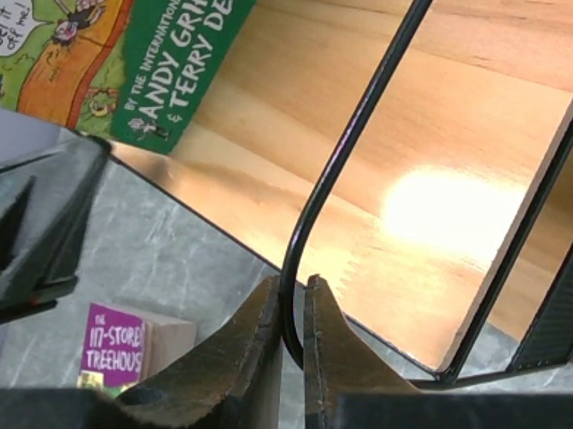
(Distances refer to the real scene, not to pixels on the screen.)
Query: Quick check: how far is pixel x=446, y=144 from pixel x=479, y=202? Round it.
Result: 1 inch
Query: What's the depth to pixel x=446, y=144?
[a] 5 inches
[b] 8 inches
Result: [b]
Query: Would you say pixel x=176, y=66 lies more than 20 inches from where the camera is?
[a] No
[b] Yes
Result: [a]
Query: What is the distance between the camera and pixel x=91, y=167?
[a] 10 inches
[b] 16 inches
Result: [a]
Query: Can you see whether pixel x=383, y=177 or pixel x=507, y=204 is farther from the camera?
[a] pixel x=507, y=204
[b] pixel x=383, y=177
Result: [b]
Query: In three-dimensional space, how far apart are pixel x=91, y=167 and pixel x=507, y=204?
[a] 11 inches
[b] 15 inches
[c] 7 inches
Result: [c]
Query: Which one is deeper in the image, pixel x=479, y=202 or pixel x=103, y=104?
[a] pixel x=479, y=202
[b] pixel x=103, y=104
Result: [b]
